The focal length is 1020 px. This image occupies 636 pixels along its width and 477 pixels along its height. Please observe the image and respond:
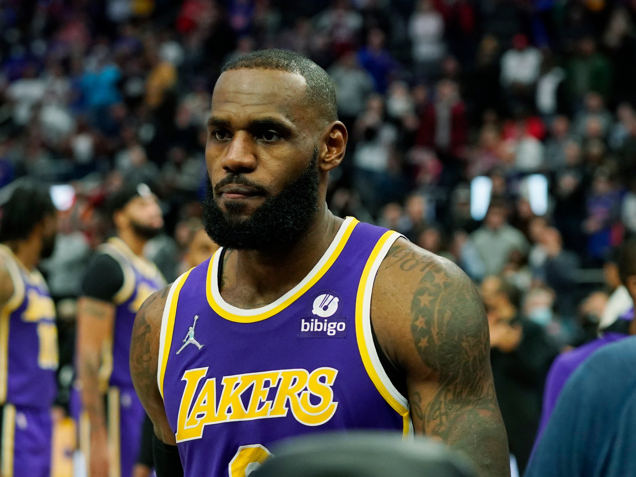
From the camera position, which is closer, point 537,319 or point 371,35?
point 537,319

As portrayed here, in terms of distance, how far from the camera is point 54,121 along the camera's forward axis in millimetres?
17808

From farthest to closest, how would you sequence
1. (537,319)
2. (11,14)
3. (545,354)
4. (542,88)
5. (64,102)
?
(11,14)
(64,102)
(542,88)
(537,319)
(545,354)

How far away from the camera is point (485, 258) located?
12.2 m

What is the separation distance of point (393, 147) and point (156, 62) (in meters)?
5.27

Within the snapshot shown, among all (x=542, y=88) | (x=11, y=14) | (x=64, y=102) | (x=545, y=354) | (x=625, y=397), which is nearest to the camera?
(x=625, y=397)

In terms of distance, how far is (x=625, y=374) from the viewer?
1787 mm

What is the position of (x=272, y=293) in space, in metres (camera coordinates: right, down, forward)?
(-0.13, 0.16, 2.91)

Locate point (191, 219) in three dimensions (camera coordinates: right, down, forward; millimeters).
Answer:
(-1476, -219, 12012)

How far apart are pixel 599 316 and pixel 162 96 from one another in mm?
11110

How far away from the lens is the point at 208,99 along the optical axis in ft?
55.1

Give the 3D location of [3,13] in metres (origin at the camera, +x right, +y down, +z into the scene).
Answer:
(-6.66, -4.77, 21.82)

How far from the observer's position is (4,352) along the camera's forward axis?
581cm

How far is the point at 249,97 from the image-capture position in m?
2.87

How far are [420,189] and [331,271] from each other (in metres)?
11.6

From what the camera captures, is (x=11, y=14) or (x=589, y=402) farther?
(x=11, y=14)

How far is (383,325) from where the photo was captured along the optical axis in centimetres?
269

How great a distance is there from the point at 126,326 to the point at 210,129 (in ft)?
10.2

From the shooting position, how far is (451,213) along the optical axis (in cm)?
1362

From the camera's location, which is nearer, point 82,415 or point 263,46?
point 82,415

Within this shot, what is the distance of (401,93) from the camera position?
15.9m

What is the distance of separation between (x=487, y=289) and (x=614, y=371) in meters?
6.25

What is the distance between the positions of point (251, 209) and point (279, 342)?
383 mm
